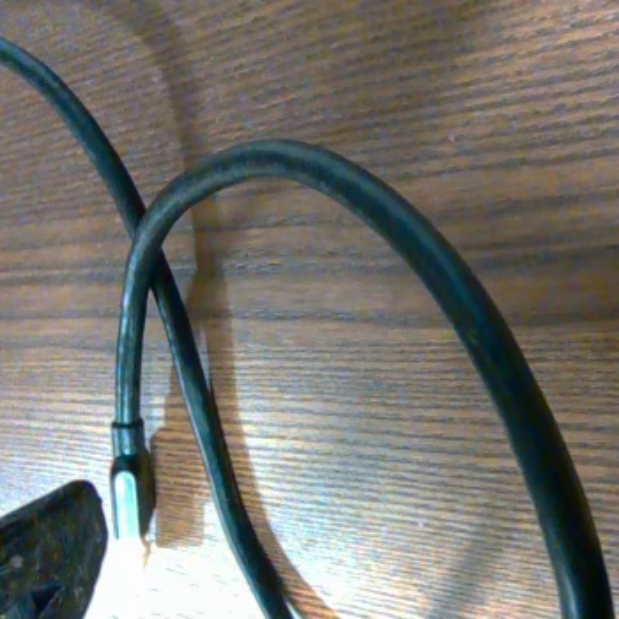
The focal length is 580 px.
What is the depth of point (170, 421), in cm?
14.9
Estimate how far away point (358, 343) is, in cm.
12.1
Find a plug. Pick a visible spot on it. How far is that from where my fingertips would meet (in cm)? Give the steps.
Where the fingertips would meet: at (383, 527), depth ≈ 9.5 cm
Plug: at (131, 469), depth ≈ 14.9 cm
Ahead = object depth - fingertip depth = 14.9 - 9.5 = 5.4 cm
Right of the fingertips ≈ -6.5 cm
Down from the fingertips ≈ 0.5 cm
Straight-line distance = sqrt(ahead^2 + right^2 + down^2) = sqrt(5.4^2 + (-6.5)^2 + 0.5^2) = 8.5 cm
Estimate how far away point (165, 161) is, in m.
0.14
